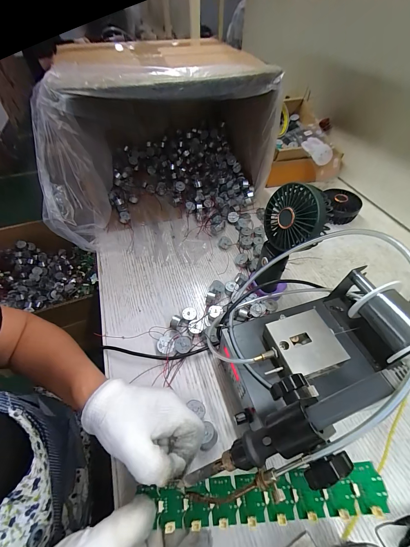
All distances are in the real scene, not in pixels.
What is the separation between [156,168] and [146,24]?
77.8 cm

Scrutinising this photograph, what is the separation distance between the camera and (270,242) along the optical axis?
352 mm

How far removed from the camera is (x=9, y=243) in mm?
655

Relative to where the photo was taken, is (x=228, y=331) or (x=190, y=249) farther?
(x=190, y=249)

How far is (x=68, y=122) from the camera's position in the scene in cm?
33.3

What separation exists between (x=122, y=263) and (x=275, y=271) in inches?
10.82

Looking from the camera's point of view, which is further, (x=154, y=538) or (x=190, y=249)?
(x=190, y=249)

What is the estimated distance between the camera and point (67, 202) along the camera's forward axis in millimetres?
402

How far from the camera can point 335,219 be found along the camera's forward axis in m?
0.514

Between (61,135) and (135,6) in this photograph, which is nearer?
(61,135)

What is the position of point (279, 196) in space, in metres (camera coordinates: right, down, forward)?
(0.102, -0.106, 0.335)

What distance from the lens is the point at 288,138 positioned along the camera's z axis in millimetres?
572

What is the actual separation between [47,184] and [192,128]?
350 mm

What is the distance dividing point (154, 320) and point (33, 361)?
0.523ft

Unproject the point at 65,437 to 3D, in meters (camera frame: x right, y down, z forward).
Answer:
(-0.200, 0.234, 0.350)

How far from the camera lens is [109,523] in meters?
0.188

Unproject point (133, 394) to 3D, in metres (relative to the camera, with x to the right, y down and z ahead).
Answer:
(-0.070, 0.119, 0.240)

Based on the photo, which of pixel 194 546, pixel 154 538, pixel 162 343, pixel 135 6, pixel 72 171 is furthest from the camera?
pixel 135 6

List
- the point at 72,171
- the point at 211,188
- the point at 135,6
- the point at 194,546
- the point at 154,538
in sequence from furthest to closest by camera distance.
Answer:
the point at 135,6 > the point at 211,188 > the point at 72,171 > the point at 154,538 > the point at 194,546

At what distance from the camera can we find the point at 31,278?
24.61 inches

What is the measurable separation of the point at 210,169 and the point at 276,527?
0.616m

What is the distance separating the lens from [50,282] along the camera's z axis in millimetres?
632

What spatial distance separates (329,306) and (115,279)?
1.122 feet
